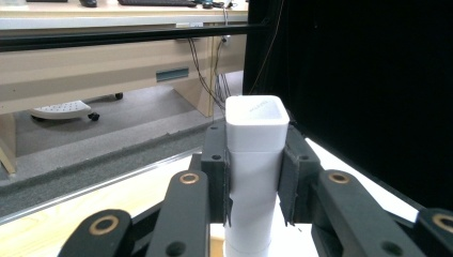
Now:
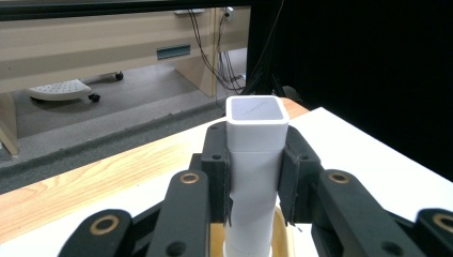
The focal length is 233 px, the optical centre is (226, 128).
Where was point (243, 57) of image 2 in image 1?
[239, 79]
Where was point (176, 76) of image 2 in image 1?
[175, 96]
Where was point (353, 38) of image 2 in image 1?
[342, 65]
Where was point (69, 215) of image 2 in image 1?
hidden
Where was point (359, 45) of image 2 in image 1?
[349, 72]
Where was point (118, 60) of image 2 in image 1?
[118, 82]
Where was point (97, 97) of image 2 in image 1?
[97, 117]
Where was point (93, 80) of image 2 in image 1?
[93, 99]
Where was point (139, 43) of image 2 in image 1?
[139, 66]
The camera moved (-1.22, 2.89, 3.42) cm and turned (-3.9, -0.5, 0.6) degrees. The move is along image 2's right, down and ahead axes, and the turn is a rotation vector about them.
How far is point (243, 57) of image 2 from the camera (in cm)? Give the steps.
In image 1: (239, 79)
Lens distortion: small
Corrected for the turn = (239, 79) rotated by (3.9, 0.5, -0.6) degrees = (241, 62)
Parallax in y = 62 - 57 = 5 px, too small to triangulate
Depth ≈ 186.9 cm
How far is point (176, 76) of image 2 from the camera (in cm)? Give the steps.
In image 1: (175, 96)
Lens distortion: small
Corrected for the turn = (175, 96) rotated by (3.9, 0.5, -0.6) degrees = (176, 80)
Parallax in y = 80 - 76 = 4 px, too small to triangulate
Depth ≈ 200.4 cm
